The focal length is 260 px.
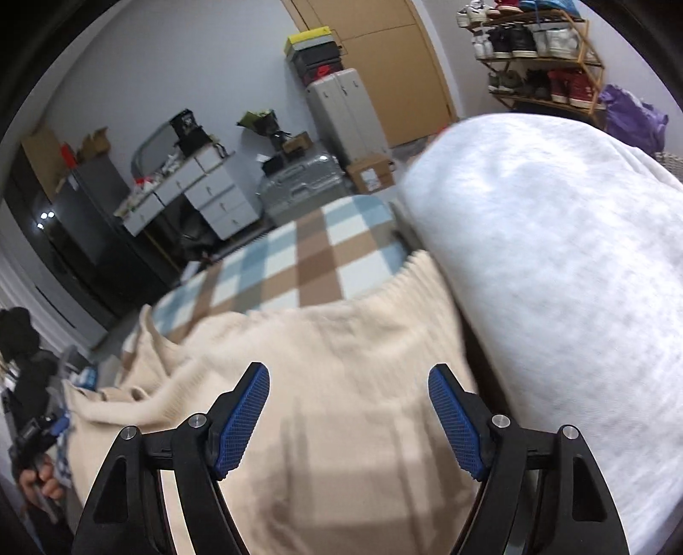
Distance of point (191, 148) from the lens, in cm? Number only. 111.1
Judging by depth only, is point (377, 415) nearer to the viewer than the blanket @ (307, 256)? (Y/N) Y
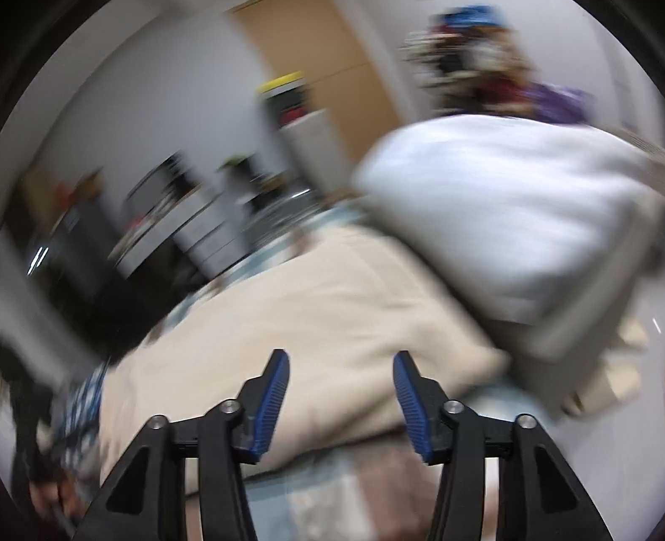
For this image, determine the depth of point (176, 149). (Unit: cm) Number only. 147.2
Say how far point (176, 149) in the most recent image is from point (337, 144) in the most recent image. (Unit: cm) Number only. 116.0
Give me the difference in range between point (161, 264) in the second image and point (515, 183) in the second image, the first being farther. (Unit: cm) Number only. 151.2
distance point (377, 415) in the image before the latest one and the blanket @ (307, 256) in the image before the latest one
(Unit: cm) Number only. 27.3
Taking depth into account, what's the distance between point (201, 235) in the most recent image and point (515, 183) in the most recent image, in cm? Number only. 163.2
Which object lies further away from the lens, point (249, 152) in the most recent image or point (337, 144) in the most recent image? point (249, 152) in the most recent image
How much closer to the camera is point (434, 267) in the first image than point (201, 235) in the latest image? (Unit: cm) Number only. 130.7
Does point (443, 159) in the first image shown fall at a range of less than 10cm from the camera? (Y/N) N
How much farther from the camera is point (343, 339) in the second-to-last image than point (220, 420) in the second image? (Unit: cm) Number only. 11.1
